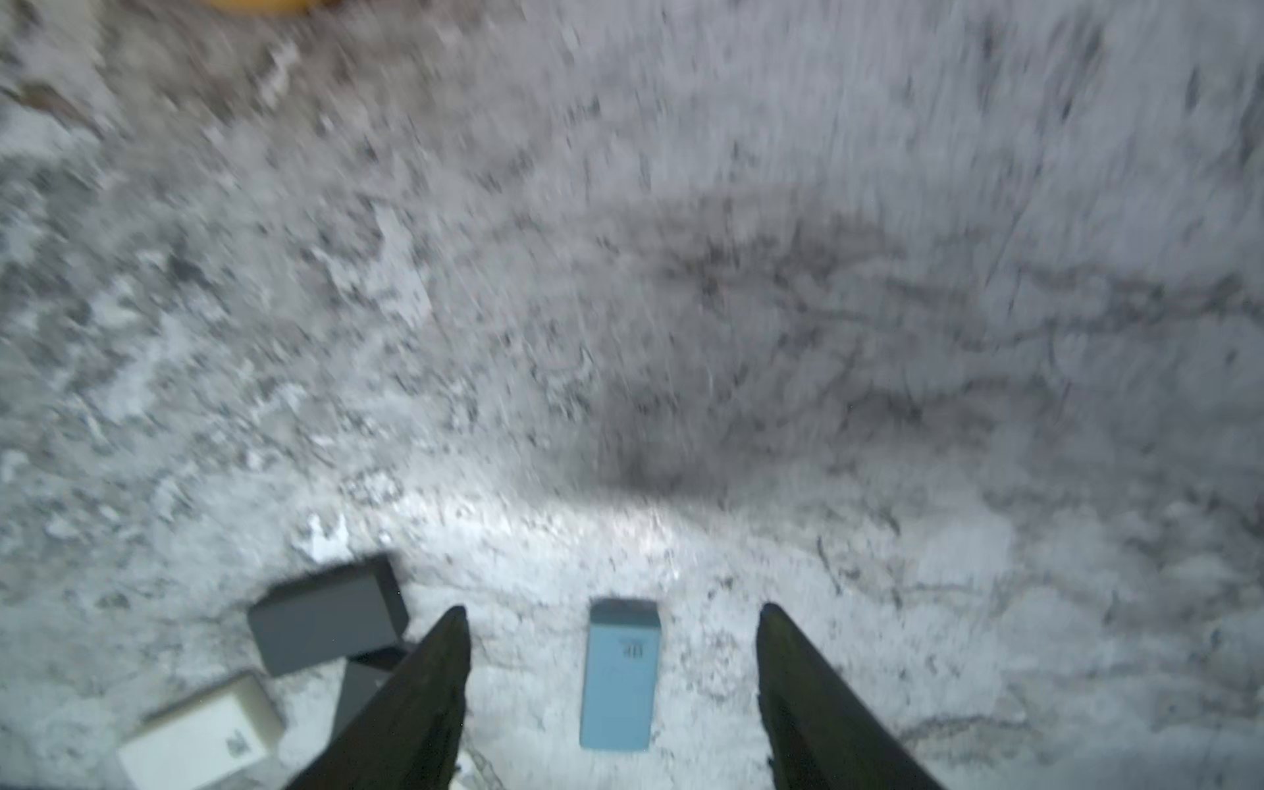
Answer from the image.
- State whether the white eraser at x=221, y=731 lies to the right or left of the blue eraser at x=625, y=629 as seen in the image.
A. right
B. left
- B
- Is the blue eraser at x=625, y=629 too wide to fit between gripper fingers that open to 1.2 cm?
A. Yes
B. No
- A
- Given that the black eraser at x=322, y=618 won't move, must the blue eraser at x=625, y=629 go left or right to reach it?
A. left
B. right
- A
